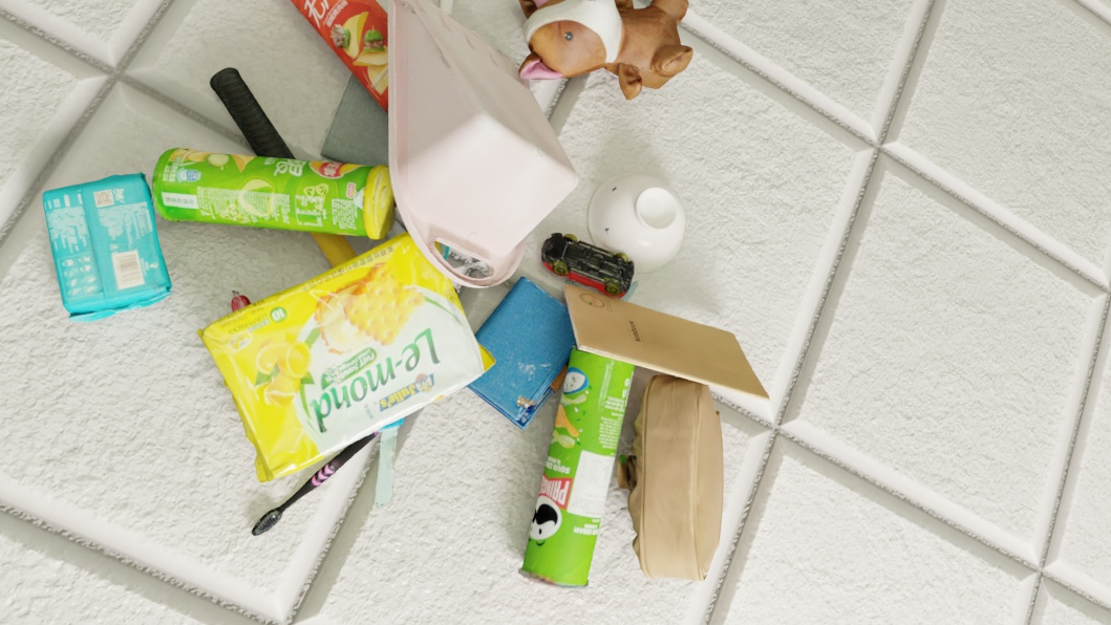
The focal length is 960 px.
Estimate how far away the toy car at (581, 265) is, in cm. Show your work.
Edges: (541, 245), (632, 281)
Physical span ≈ 10.8 cm
Span in the image = √((632 - 541)² + (281 - 245)²) = 98 px
Distance from the camera = focal length · physical span / span in the image = 960 · 10.8 / 98 = 105.8 cm
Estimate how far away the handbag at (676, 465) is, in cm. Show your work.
Edges: (670, 375), (670, 578)
Physical span ≈ 21.0 cm
Span in the image = 578 - 375 = 203 px
Distance from the camera = focal length · physical span / span in the image = 960 · 21.0 / 203 = 99.3 cm
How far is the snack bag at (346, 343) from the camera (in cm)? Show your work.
Edges: (236, 410), (461, 303)
Physical span ≈ 23.4 cm
Span in the image = √((461 - 236)² + (410 - 303)²) = 249 px
Distance from the camera = focal length · physical span / span in the image = 960 · 23.4 / 249 = 90.2 cm
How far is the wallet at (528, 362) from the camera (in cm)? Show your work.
Edges: (562, 302), (485, 401)
Physical span ≈ 13.2 cm
Span in the image = √((562 - 485)² + (401 - 302)²) = 125 px
Distance from the camera = focal length · physical span / span in the image = 960 · 13.2 / 125 = 101.4 cm
